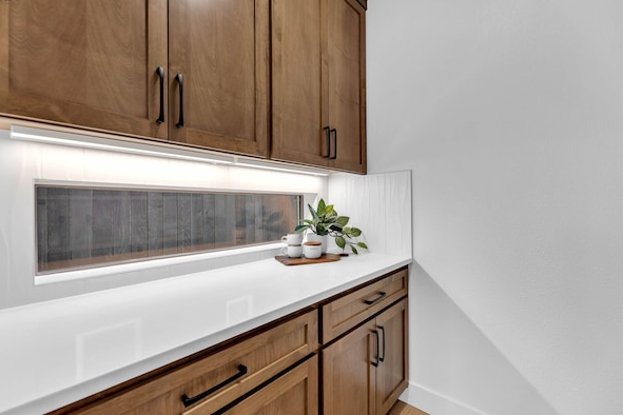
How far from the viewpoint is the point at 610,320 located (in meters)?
1.18

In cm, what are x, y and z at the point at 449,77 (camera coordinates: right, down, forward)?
(75, -71, 161)

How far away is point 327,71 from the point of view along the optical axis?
5.27 ft

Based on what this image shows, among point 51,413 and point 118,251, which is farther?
point 118,251

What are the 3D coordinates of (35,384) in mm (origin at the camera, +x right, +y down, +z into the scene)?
(-488, 314, 508)

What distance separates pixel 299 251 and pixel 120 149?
3.30 feet

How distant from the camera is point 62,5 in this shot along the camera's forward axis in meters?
0.76

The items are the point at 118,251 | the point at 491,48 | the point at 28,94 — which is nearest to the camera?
the point at 28,94

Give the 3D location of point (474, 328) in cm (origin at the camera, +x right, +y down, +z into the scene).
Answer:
(84, 62, 150)

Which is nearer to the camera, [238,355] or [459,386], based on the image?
[238,355]

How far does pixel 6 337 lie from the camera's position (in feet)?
2.34

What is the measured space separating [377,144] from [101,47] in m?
1.48

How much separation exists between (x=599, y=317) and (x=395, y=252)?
0.90m

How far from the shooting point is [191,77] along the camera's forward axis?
3.34ft

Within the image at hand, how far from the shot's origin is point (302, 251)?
1.71 metres

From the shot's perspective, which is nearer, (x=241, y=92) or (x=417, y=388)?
(x=241, y=92)

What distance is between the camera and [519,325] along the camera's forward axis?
1379 millimetres

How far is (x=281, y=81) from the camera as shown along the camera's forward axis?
1.35 meters

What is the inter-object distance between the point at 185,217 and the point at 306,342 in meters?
0.80

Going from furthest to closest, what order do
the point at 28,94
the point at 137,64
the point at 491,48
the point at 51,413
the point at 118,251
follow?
the point at 491,48, the point at 118,251, the point at 137,64, the point at 28,94, the point at 51,413

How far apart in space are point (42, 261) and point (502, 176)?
194cm

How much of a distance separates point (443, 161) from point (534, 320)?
87cm

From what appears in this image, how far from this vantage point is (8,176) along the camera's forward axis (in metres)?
0.91
